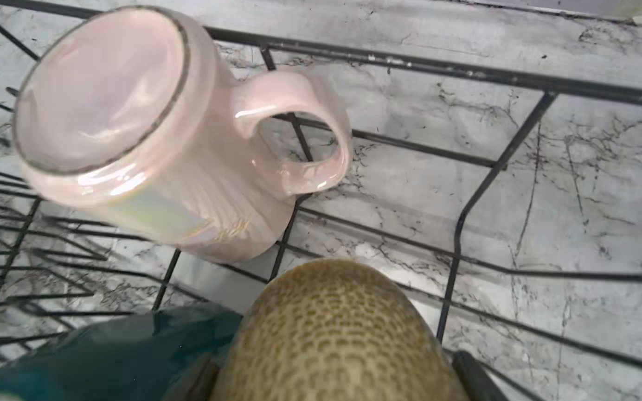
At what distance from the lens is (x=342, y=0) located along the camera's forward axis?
288 millimetres

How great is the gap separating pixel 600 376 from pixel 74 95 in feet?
0.932

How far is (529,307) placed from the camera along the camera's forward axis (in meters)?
0.185

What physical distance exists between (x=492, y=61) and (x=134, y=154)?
248 millimetres

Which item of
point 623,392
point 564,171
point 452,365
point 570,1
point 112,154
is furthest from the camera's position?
point 570,1

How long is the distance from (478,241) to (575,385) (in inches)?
3.52

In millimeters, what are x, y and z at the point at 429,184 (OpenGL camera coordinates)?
(77, 11, -217)

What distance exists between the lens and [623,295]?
0.176 meters

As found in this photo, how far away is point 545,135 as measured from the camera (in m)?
0.209

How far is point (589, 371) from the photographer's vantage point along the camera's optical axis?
0.171m

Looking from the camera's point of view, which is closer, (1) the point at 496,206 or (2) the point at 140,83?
(2) the point at 140,83

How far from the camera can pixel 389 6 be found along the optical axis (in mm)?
272

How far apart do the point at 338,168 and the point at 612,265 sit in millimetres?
175

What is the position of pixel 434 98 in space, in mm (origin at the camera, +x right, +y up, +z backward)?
(88, 73, -236)

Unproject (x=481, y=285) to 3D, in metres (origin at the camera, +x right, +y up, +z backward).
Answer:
(0.102, -0.050, -0.194)

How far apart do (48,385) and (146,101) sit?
9.4 cm

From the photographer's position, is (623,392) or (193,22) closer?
(193,22)

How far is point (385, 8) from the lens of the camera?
0.897ft

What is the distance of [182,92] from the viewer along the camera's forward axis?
0.108 m

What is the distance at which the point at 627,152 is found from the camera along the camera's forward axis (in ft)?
0.636

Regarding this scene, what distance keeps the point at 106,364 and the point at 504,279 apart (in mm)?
211

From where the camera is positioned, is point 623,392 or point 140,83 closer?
point 140,83

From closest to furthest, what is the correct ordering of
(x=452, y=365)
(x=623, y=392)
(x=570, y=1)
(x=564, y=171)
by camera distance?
(x=452, y=365)
(x=623, y=392)
(x=564, y=171)
(x=570, y=1)
